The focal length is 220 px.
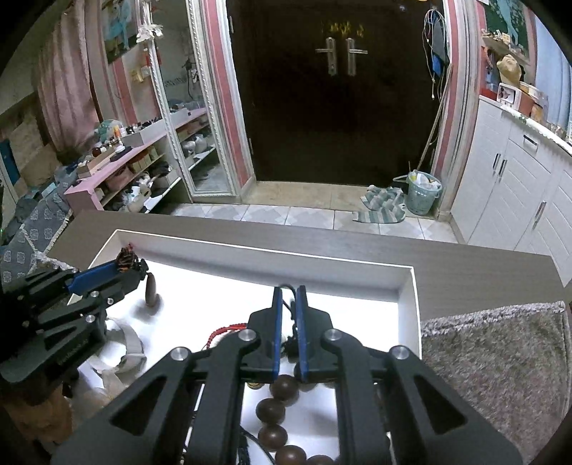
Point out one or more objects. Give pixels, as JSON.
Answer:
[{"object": "fuzzy grey mat", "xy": [501, 358]}]

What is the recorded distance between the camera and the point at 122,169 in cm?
101.9

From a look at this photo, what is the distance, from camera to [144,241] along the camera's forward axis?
21.7 centimetres

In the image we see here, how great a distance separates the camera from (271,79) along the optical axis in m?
1.218

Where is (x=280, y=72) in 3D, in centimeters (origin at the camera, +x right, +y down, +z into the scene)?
(-4.3, -107.8, 117.0)

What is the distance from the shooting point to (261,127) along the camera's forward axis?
1495 mm

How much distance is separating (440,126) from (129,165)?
2.071 m

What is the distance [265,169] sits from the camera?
68.91 inches

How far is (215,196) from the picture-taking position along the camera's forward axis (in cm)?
162.1

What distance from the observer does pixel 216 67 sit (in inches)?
40.00

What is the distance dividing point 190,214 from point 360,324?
1.651m

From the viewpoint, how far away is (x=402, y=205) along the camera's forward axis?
1383mm

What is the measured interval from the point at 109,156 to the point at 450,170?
217.2cm

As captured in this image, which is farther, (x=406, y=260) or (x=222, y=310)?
(x=406, y=260)

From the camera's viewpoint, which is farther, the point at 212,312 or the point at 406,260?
the point at 406,260

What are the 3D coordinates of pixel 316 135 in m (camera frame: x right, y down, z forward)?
(0.211, -0.712, 1.451)

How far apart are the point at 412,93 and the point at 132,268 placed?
160.1cm

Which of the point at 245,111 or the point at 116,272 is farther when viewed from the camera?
the point at 245,111
